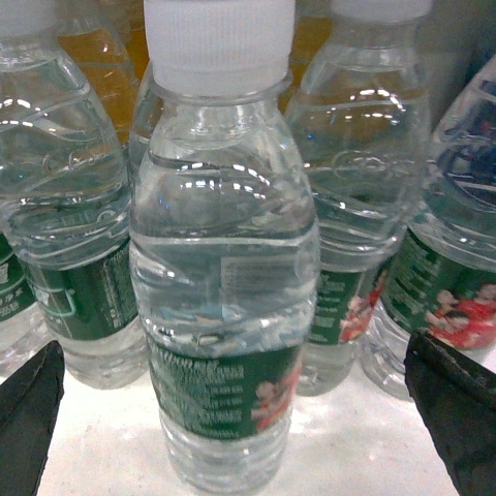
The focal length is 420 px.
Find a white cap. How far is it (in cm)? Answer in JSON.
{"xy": [211, 47], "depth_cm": 7.6}
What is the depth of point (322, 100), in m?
0.150
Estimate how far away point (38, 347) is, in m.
0.264
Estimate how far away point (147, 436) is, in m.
0.244
